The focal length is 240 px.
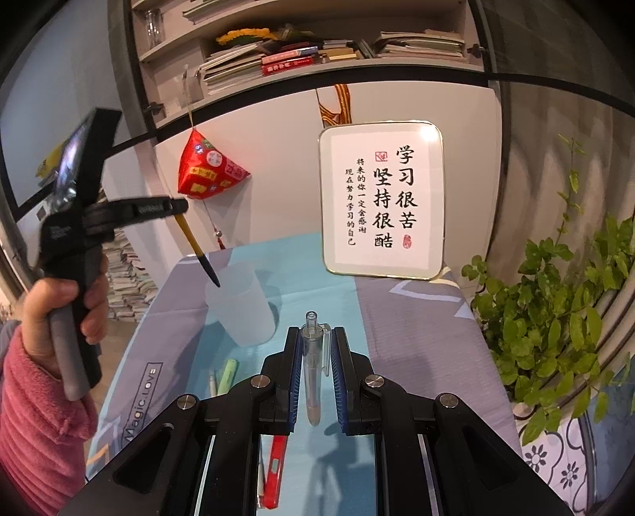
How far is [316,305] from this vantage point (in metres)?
0.36

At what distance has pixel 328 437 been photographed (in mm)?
209

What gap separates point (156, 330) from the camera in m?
0.38

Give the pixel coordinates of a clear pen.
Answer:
(312, 371)

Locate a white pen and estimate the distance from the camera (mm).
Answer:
(213,385), 276 mm

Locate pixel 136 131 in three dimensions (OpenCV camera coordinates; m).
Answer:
(-0.536, -0.419, 0.494)

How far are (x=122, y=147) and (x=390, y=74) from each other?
0.73m

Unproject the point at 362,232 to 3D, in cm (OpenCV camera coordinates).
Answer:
(7.2, -5.9, 36.9)

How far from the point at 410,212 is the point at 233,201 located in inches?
21.55

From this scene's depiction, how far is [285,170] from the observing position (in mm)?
632

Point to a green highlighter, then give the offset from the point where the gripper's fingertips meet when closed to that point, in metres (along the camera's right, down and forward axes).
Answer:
[227, 371], offset (-0.114, 0.093, 0.152)

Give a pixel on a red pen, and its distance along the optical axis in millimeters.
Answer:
(277, 468), 183 millimeters

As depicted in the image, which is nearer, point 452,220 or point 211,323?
point 211,323

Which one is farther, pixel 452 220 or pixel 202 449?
pixel 452 220

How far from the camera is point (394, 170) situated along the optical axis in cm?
32.5

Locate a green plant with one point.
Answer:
[556,318]

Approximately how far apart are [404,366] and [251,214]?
0.63m

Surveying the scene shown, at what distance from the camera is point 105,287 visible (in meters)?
0.14

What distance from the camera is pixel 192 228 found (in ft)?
2.49

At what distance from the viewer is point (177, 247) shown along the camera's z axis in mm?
735

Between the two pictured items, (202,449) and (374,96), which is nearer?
(202,449)

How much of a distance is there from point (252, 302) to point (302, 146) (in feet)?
1.56

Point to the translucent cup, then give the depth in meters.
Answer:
(244,308), 0.280 meters
